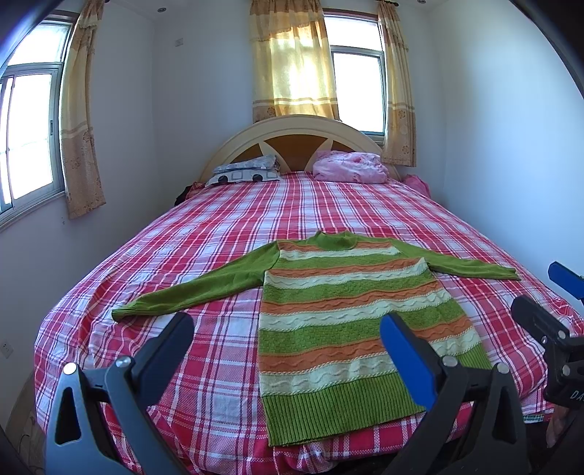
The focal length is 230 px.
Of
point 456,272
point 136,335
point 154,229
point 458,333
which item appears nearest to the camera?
point 458,333

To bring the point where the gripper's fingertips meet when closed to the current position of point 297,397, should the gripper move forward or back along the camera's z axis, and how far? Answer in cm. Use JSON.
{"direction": "forward", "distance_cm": 12.3}

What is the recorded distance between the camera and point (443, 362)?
61 millimetres

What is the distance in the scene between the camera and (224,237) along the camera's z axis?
0.723 m

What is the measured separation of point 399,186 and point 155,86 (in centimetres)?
252.1

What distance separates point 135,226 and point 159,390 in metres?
1.993

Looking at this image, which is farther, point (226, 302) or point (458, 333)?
point (226, 302)

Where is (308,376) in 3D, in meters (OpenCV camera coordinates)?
(0.033, 0.182, 0.282)

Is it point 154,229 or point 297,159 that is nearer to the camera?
point 154,229

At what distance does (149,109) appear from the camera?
1625 mm

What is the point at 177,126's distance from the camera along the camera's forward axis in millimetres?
1794

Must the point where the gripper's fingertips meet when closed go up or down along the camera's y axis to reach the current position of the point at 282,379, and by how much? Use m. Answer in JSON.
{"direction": "down", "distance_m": 0.150}

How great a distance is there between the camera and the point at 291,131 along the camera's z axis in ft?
5.709

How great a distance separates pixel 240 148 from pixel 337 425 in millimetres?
2024

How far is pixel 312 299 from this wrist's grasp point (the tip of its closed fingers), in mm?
311

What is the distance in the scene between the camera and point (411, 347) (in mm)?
74

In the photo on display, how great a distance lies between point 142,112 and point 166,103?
10.98 inches

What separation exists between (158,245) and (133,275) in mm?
193

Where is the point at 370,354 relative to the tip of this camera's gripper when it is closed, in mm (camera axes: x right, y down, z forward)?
(128, 124, 161)

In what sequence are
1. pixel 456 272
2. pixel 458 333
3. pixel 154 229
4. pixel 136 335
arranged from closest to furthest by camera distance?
pixel 458 333 → pixel 136 335 → pixel 456 272 → pixel 154 229

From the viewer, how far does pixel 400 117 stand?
5.094ft

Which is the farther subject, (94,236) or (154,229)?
(94,236)

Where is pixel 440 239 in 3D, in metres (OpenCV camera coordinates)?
(0.533, -0.032, 0.637)

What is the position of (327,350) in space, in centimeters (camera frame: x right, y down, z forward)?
(6.4, 15.4, 30.9)

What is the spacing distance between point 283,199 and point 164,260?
678 mm

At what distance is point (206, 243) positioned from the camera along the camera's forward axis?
700 millimetres

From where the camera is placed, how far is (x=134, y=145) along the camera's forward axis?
1.517 m
